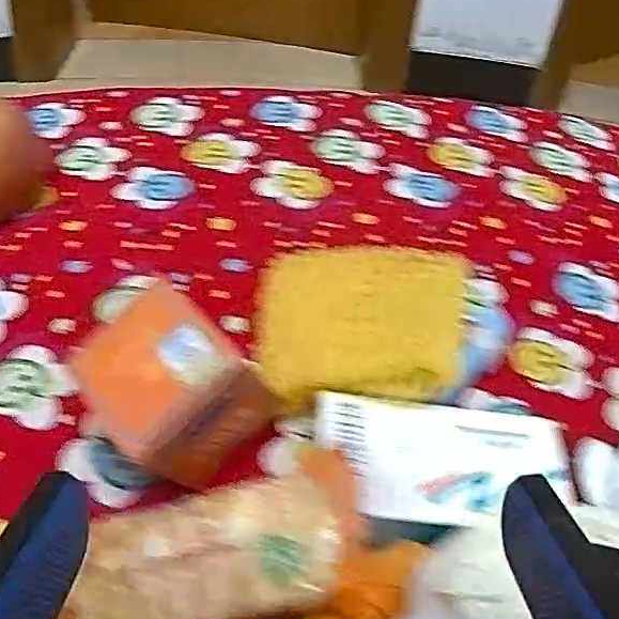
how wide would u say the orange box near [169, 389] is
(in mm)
I'd estimate 55 mm.
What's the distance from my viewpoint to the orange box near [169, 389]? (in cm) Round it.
It's about 18 cm away.
